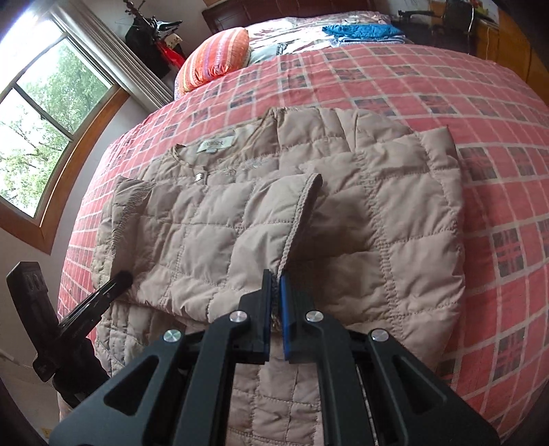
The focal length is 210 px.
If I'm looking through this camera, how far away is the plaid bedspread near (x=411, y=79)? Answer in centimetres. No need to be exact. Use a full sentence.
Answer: The photo places the plaid bedspread near (x=411, y=79) at a depth of 21 cm.
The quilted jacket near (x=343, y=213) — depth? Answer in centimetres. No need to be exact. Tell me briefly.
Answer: The depth of the quilted jacket near (x=343, y=213) is 16 cm.
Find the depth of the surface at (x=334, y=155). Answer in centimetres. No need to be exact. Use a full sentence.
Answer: The range from the camera to the surface at (x=334, y=155) is 20 cm.
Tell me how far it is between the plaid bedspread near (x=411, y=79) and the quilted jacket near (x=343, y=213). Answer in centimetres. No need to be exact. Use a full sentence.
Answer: A string stretched from the plaid bedspread near (x=411, y=79) to the quilted jacket near (x=343, y=213) would measure 28 cm.
